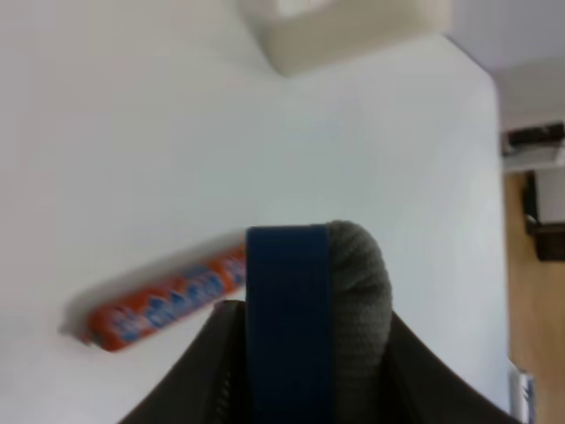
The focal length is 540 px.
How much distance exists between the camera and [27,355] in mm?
288

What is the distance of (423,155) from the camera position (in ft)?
2.23

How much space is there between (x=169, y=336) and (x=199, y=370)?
0.933ft

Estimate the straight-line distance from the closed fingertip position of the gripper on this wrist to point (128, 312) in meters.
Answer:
0.22

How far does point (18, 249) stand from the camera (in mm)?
289

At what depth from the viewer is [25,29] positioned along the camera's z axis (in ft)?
1.00

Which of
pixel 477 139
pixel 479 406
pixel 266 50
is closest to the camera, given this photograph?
pixel 479 406

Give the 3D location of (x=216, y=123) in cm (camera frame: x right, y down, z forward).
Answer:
(-5.2, -6.8, 41.0)

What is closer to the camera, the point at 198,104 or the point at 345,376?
the point at 345,376

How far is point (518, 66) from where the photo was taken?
2.838 feet

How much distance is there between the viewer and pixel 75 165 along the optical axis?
0.32 metres

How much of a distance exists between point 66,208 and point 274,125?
203 millimetres

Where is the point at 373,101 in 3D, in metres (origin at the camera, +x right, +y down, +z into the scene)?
(0.098, -0.124, 0.596)

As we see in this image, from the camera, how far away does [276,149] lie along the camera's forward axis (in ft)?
1.52

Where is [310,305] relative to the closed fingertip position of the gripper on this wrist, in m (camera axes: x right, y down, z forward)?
(0.000, -0.013, -0.034)

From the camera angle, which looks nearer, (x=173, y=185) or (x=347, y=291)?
(x=347, y=291)

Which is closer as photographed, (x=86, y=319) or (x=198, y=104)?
(x=86, y=319)

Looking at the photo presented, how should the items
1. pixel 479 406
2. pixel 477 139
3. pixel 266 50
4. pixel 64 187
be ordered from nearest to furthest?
pixel 479 406 → pixel 64 187 → pixel 266 50 → pixel 477 139

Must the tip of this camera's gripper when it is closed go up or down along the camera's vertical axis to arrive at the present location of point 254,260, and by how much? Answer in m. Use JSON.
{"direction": "up", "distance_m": 0.020}

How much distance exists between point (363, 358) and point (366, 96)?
526 millimetres

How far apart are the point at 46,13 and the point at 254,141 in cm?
17.9

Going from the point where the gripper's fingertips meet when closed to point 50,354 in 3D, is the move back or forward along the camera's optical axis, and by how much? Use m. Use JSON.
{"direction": "forward", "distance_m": 0.178}

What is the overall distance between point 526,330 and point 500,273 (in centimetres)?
295.3

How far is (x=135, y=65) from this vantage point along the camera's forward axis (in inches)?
14.13

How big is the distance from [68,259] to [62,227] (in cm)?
1.9

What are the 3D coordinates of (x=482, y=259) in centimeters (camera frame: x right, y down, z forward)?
(29.2, 6.8, 80.5)

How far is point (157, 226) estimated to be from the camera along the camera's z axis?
360 millimetres
